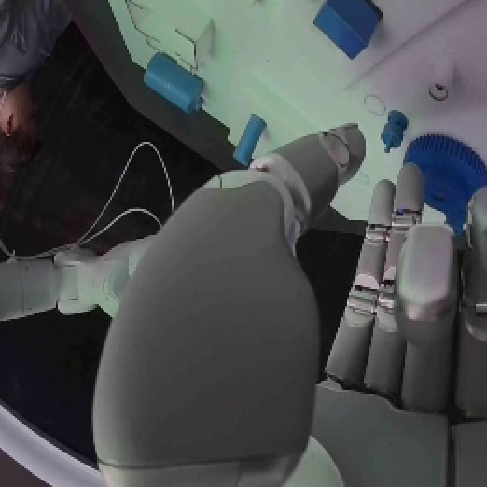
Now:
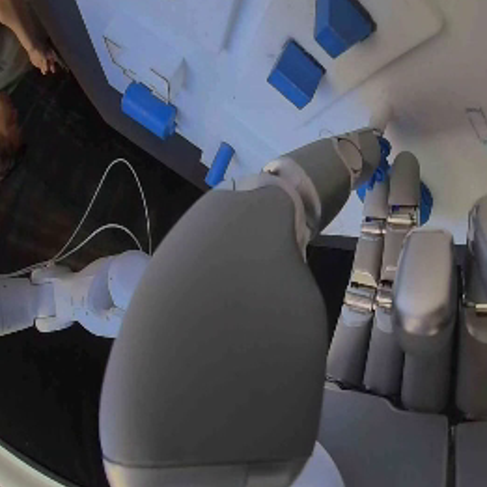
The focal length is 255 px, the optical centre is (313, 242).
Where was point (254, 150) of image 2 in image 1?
[287, 121]
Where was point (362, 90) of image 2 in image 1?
[422, 43]
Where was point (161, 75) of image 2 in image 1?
[187, 36]
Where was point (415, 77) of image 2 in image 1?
[486, 27]
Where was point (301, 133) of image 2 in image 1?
[342, 99]
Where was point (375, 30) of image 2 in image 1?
out of view
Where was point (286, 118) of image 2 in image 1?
[325, 81]
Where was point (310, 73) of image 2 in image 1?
[365, 16]
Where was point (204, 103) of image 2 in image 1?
[233, 71]
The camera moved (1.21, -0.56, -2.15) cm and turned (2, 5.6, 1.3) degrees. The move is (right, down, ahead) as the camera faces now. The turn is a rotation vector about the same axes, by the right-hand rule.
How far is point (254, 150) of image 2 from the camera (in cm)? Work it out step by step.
Match in image 1: (287, 121)
Lens distortion: too large to triangulate
Estimated depth ≈ 24.9 cm
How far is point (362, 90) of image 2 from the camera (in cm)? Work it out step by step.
Match in image 1: (422, 43)
Lens distortion: too large to triangulate
Estimated depth ≈ 12.6 cm
